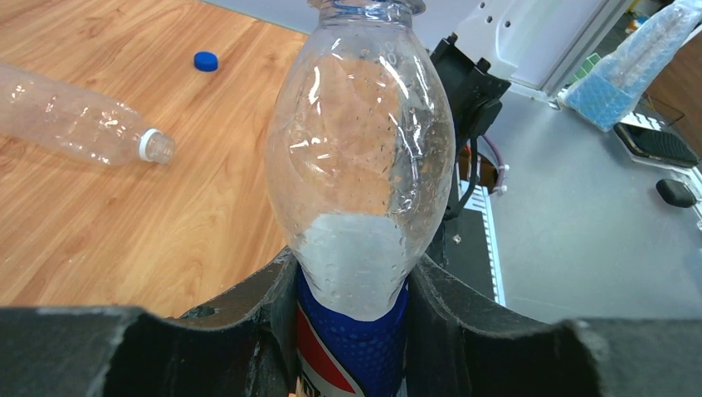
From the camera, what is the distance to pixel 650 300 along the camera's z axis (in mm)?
416

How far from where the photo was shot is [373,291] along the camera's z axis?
0.088m

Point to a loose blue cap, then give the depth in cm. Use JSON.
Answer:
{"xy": [206, 61], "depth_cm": 47.3}

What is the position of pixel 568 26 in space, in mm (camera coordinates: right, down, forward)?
(377, -297, 610)

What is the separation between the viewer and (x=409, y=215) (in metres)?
0.085

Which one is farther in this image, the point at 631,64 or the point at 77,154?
the point at 631,64

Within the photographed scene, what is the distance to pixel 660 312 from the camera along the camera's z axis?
408 millimetres

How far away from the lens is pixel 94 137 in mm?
320

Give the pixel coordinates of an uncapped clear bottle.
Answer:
(75, 115)

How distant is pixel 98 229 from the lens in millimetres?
311

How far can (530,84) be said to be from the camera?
68.7cm

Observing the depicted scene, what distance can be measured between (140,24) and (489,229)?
0.550 metres

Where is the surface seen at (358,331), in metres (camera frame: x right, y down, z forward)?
(0.002, 0.035, 0.093)

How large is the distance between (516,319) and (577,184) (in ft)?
1.818

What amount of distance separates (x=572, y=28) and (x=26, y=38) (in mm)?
800

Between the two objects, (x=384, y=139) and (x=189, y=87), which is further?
(x=189, y=87)

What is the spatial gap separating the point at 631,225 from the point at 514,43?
34.7 centimetres

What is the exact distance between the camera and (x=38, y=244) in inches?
11.43

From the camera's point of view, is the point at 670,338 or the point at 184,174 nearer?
the point at 670,338
